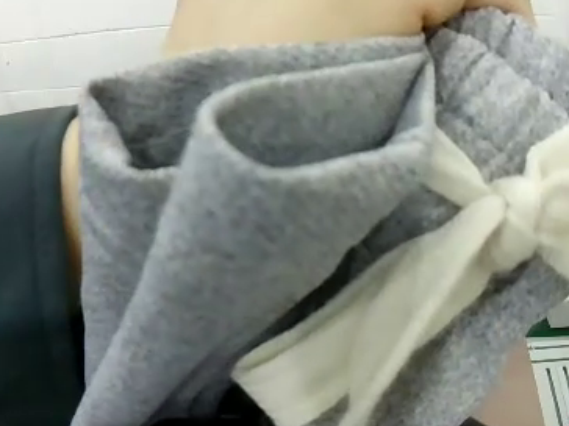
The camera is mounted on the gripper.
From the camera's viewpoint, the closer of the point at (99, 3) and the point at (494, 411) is the point at (494, 411).
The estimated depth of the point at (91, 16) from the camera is 166 cm.
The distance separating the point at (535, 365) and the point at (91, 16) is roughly 158 cm.
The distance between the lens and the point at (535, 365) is 79 cm.
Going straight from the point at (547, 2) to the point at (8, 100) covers 183 cm.
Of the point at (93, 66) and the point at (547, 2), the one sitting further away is the point at (93, 66).
